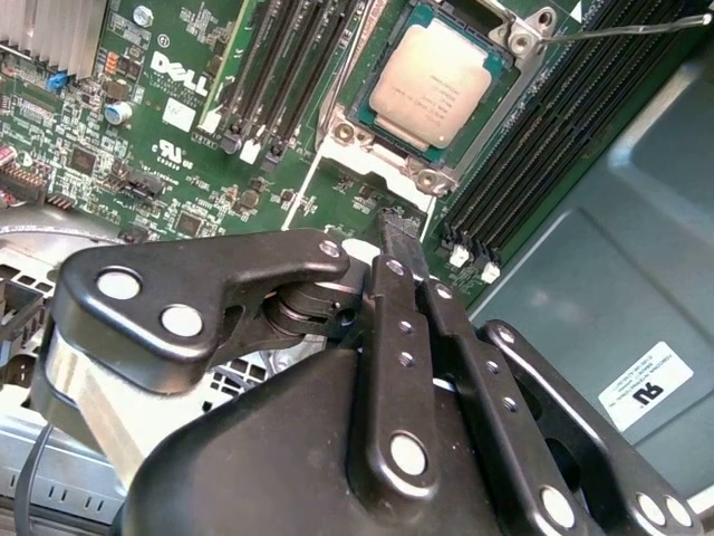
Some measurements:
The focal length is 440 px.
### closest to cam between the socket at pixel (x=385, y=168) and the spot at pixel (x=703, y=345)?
The spot at pixel (x=703, y=345)

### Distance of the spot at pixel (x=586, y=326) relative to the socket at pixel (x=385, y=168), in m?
Roughly 0.111 metres

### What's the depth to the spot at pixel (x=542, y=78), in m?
Roughly 0.195 metres

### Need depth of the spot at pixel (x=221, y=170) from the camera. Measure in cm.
Roughly 22.1 centimetres

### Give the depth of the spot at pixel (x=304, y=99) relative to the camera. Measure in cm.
Roughly 19.8 centimetres

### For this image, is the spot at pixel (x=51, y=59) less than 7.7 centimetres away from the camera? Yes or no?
No

